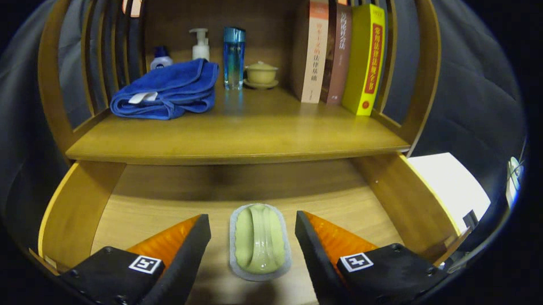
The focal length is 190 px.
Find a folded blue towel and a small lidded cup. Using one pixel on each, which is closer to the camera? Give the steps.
Folded blue towel: at (165, 91), depth ~ 27.2 cm
Small lidded cup: at (260, 74), depth ~ 41.8 cm
Comparison: 27.2 < 41.8
Answer: folded blue towel
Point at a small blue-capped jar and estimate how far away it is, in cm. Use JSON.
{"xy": [160, 60], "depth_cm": 40.0}
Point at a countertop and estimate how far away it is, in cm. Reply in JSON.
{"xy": [246, 137], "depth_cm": 24.0}
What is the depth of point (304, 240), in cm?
11.4
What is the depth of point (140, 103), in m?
0.264
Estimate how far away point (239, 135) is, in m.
0.243
